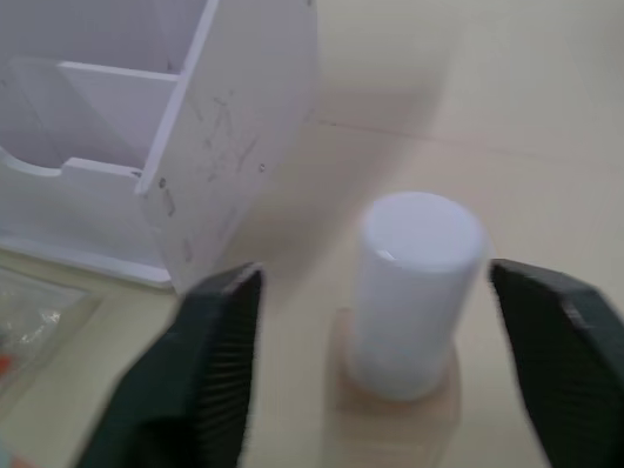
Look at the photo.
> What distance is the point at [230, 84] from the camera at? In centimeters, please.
about 20.4 cm
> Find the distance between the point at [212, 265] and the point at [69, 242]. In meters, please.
about 0.064 m
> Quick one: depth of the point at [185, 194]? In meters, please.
about 0.187 m
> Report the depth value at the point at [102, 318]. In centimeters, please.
about 21.1 cm
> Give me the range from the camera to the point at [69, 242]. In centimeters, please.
about 21.5 cm
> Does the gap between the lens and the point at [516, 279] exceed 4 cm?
yes
